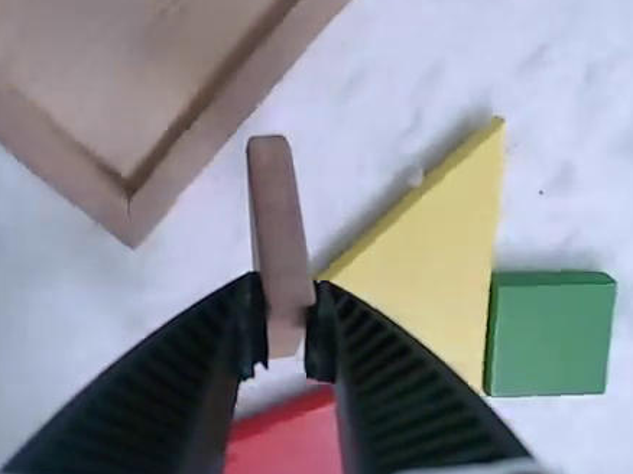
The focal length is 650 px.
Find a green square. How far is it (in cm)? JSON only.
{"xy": [548, 335], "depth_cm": 17.8}
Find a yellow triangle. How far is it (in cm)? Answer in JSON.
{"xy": [419, 265], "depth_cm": 17.4}
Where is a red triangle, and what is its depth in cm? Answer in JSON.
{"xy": [282, 453], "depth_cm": 18.6}
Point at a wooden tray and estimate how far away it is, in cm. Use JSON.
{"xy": [109, 5], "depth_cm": 15.8}
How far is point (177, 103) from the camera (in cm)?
16.7
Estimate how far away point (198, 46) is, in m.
0.16
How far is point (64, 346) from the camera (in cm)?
18.5
